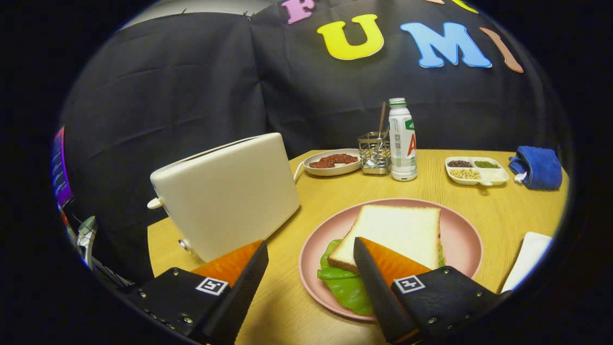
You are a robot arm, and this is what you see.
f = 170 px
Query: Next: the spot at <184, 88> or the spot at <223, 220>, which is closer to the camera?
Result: spot at <223, 220>
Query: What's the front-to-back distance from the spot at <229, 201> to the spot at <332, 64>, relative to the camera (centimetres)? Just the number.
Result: 42
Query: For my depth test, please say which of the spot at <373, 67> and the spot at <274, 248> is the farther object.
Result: spot at <373, 67>
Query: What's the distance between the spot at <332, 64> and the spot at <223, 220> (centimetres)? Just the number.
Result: 78
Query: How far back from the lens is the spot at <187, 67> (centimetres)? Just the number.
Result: 53
